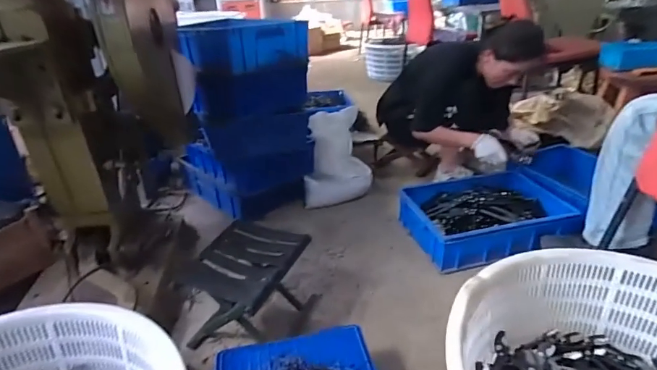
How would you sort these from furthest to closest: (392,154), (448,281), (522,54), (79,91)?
(392,154) > (522,54) > (448,281) > (79,91)

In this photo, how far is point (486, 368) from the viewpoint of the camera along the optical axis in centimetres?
86.9

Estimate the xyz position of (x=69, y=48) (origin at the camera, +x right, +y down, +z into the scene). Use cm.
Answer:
(-66.4, -35.1, 103.9)

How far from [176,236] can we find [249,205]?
29.8 cm

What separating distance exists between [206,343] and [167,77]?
76.6 cm

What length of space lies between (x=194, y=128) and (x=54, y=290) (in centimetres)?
67.3

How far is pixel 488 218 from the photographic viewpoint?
1.414 m

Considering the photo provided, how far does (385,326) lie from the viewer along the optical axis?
3.886 feet

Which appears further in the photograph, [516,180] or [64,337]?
[516,180]

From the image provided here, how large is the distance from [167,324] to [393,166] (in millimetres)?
1295

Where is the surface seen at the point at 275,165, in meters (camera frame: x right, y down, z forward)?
(-0.210, -0.077, 1.608)

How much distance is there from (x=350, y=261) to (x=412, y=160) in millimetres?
791

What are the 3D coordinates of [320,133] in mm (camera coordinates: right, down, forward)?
(-32, -218, 1729)

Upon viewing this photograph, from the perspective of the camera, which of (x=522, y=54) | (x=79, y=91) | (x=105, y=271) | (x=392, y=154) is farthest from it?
(x=392, y=154)

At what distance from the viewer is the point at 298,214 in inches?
67.17

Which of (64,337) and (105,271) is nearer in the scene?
(64,337)

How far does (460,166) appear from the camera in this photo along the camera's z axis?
183.7cm

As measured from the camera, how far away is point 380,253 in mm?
1446

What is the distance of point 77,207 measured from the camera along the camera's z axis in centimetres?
116.6

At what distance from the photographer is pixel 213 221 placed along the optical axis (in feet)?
5.442

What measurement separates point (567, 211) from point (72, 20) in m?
1.639

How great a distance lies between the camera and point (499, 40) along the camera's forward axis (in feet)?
4.824
